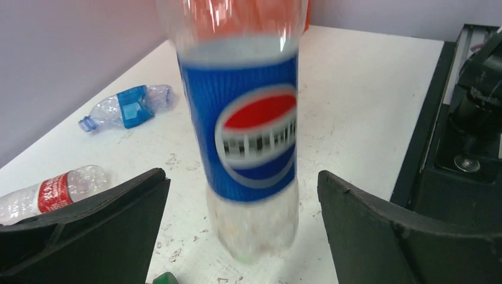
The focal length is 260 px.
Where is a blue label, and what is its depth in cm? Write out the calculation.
Location: (137, 112)
Opposite edges: (121, 111), (147, 103)
Apparent size = sqrt((147 - 121)^2 + (111 - 103)^2) = 27 px
True size ≈ 6.0 cm
Depth = focal length * true size / apparent size = 260 * 6.0 / 27 = 57.8 cm
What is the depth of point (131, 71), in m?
0.695
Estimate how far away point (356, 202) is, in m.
0.094
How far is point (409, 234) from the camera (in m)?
0.063
